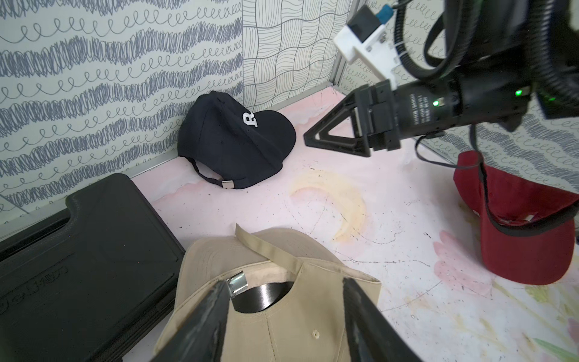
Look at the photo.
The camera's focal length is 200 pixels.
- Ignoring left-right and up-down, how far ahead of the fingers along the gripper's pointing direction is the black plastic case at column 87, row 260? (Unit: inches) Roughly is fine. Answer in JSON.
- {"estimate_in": 4}
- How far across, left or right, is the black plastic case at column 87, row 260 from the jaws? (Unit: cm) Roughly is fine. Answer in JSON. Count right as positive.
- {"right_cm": -22}
